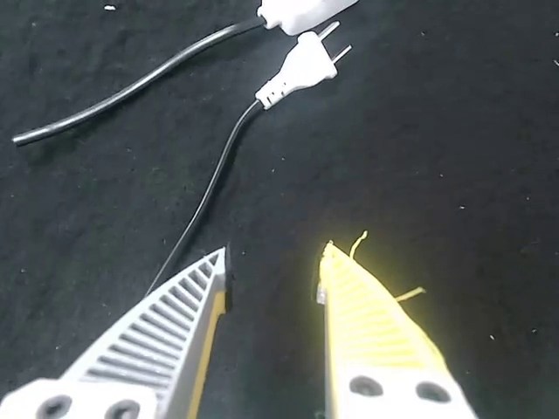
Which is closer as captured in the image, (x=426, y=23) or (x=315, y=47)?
(x=315, y=47)

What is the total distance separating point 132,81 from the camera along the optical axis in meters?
0.189

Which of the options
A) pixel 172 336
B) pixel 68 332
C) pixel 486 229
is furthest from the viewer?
pixel 486 229

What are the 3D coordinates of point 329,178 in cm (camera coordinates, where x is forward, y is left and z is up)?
(17.7, -2.7, 1.2)

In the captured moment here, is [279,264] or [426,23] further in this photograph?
[426,23]

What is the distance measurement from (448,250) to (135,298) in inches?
5.04

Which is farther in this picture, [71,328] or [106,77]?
[106,77]

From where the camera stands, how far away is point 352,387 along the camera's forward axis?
0.252ft

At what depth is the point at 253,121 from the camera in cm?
18.6

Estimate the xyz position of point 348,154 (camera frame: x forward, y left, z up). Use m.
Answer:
(0.182, -0.036, 0.023)

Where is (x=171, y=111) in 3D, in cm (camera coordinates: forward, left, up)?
(18.5, 4.5, 4.3)

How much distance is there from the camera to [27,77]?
18.7 cm

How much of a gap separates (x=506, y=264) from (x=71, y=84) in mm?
208

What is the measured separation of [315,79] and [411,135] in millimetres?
52

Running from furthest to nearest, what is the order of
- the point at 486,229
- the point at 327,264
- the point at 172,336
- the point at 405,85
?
the point at 405,85, the point at 486,229, the point at 327,264, the point at 172,336

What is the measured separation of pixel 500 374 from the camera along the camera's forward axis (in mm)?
150

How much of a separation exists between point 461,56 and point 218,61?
12.5 centimetres

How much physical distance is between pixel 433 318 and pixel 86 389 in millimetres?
129

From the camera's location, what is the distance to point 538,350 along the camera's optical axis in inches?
6.04

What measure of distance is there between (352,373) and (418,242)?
10.2 centimetres

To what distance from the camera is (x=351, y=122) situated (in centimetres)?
18.8

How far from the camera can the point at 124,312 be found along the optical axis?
151mm

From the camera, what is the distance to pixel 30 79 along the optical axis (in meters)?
0.186
